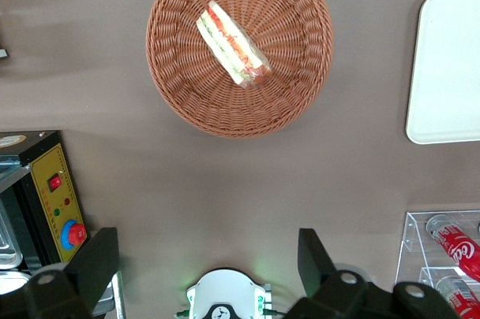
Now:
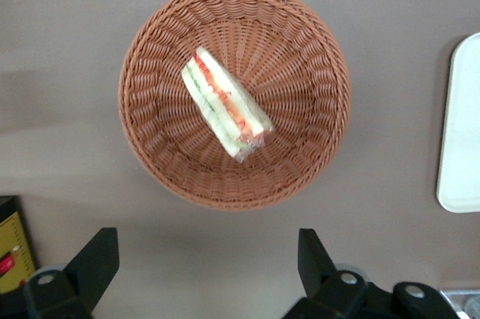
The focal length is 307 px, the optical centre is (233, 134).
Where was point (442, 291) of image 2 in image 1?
[408, 212]
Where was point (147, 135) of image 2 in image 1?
[168, 75]
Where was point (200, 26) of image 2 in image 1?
out of view
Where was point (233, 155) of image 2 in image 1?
[238, 83]
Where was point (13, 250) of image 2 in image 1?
[59, 172]
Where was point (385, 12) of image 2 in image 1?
out of view
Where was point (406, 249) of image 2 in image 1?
[380, 176]
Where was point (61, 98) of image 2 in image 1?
[96, 46]
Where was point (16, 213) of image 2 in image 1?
[59, 144]
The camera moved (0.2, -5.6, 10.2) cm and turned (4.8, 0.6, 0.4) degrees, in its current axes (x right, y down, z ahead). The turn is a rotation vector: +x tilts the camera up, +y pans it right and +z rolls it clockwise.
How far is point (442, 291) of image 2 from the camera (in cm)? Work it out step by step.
In image 1: (408, 212)
Lens distortion: small
Corrected for the turn = (408, 212) rotated by (-4.8, -0.6, -0.4) degrees = (409, 238)
Disparity in y = 238 - 291 = -53 px
Pixels from centre = 238 - 134 = 104 px
Depth = (focal length × move down - pixels from centre × move ahead) / disparity = (307 × (-5.6) - 104 × 10.2) / (-53) = (-1719.2 - 1060.8) / (-53) = -2780 / (-53) = 52.5 cm
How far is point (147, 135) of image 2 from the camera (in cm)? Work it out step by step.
In image 1: (168, 75)
Lens distortion: small
Corrected for the turn = (168, 75) rotated by (-4.8, -0.6, -0.4) degrees = (165, 102)
Disparity in y = 102 - 135 = -33 px
Pixels from centre = 102 - 134 = -32 px
Depth = (focal length × move down - pixels from centre × move ahead) / disparity = (307 × (-5.6) - (-32) × 10.2) / (-33) = (-1719.2 - (-326.4)) / (-33) = -1392.8 / (-33) = 42.2 cm
